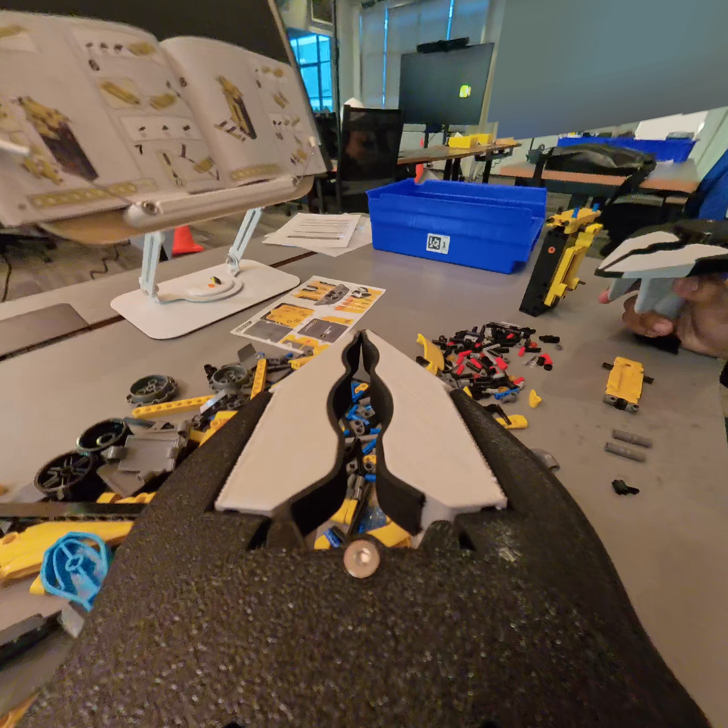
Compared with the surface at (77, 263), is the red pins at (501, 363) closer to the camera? Yes.
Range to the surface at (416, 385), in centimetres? Approximately 9.9 cm.
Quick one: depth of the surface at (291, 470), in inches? It's about 2.8 in away.
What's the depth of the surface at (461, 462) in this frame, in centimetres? 7.3 cm or so.
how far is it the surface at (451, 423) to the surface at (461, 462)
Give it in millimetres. I'd say 13 mm.
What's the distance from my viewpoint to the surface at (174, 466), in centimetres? The camera is 20.9 cm from the surface at (174, 466).
